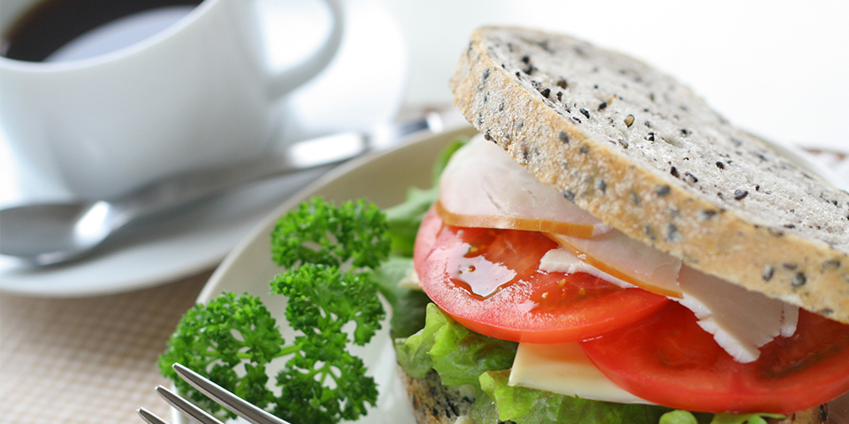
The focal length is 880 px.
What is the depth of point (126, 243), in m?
0.312
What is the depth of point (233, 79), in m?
0.321
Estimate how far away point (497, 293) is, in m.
0.220
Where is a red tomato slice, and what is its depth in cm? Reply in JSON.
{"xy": [518, 287], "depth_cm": 21.9}
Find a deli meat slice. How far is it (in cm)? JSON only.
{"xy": [506, 195], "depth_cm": 23.8}
